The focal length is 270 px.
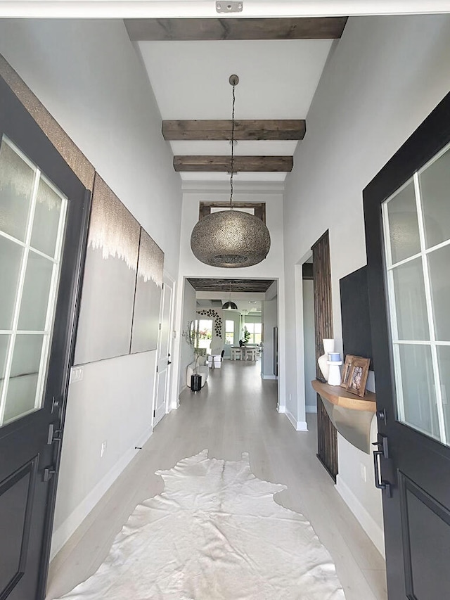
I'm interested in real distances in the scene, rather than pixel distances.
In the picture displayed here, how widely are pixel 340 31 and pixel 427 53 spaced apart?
1.85 meters

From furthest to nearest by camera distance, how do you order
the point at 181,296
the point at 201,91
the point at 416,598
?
1. the point at 181,296
2. the point at 201,91
3. the point at 416,598

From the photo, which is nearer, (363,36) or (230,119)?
(363,36)

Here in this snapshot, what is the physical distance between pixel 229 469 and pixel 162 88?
4.71 metres

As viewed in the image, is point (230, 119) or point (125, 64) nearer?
point (125, 64)

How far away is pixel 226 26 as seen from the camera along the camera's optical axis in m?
2.63

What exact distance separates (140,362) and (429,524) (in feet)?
9.61

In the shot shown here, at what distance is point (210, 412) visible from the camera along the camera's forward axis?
15.6 feet

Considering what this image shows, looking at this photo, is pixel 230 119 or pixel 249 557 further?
pixel 230 119

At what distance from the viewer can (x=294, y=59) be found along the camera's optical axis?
10.1 feet

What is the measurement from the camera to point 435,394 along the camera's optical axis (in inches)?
44.1

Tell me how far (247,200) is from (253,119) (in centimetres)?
172

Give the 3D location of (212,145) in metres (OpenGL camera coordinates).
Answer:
(-0.21, 2.67, -4.57)

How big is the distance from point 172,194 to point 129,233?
2.39 m

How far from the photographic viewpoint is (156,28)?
2.71 metres

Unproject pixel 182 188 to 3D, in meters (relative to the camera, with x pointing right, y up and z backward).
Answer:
(-0.88, 2.32, -5.49)

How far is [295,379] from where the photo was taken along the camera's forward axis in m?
4.22

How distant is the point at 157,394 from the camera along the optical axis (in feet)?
13.4

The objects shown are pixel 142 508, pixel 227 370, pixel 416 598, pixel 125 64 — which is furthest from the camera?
pixel 227 370

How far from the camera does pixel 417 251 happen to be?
1204mm

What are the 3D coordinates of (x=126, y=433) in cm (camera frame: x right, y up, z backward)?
(-105, -142, -283)

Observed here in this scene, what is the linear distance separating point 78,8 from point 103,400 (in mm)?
2409

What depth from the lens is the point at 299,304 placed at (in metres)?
4.27
